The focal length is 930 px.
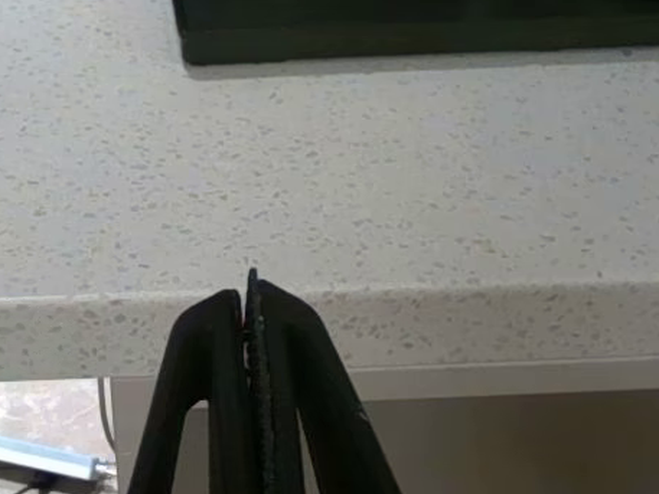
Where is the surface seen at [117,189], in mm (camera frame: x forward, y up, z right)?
(348, 22, -81)

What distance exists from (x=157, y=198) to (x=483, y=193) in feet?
0.404

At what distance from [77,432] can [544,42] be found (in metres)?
1.110

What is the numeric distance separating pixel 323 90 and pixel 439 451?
0.403m

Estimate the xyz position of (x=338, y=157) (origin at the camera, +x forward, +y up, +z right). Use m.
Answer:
(0.379, 0.035, 0.001)

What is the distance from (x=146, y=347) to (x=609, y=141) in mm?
212

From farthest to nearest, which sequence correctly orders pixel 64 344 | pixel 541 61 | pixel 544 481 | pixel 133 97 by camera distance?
pixel 544 481 > pixel 541 61 > pixel 133 97 > pixel 64 344

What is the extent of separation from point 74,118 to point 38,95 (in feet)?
0.081

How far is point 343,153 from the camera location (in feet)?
1.250

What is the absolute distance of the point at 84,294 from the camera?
0.984ft

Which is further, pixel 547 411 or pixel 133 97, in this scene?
pixel 547 411

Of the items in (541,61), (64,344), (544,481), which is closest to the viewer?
(64,344)

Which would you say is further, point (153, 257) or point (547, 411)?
point (547, 411)

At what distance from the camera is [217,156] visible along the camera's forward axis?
37.1cm

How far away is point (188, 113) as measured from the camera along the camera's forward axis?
1.288ft

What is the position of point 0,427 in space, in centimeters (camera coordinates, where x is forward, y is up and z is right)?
(135.9, -27.7, -51.0)

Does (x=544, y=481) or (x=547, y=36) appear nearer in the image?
(x=547, y=36)

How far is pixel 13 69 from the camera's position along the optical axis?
40.6 centimetres

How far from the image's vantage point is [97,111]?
1.273 ft

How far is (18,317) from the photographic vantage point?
0.962 ft

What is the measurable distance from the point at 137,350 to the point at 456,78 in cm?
20.5

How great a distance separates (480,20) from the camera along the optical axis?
44.2 cm

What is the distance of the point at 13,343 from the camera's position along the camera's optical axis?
0.296m
